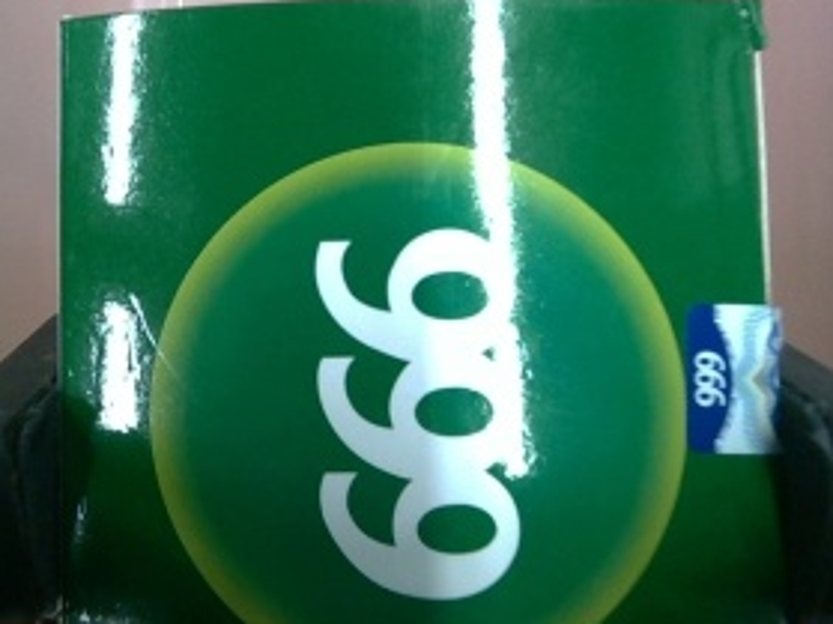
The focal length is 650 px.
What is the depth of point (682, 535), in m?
0.068
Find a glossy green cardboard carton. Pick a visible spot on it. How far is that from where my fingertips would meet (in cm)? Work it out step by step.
Where the fingertips would meet: at (381, 327), depth: about 11.2 cm
Glossy green cardboard carton: at (416, 264), depth: about 6.6 cm
Ahead = object depth - fingertip depth = 6.6 - 11.2 = -4.6 cm
Right of the fingertips: about 0.0 cm
Down from the fingertips: about -0.9 cm
Distance = sqrt(ahead^2 + right^2 + down^2) = sqrt((-4.6)^2 + 0.0^2 + (-0.9)^2) = 4.7 cm
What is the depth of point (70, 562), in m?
0.070
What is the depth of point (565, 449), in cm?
6.7
